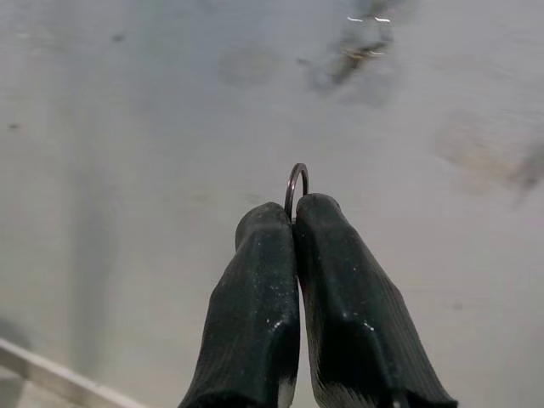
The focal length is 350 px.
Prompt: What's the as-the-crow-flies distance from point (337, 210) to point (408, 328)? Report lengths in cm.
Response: Around 3.4cm

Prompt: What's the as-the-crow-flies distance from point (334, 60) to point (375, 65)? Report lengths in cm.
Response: Around 4.0cm

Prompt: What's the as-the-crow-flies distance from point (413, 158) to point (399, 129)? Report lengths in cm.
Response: Around 3.5cm

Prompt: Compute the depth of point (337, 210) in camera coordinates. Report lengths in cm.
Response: Around 8.7cm

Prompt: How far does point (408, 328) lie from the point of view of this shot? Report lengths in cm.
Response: Around 6.0cm

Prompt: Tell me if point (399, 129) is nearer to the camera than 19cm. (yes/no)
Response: No

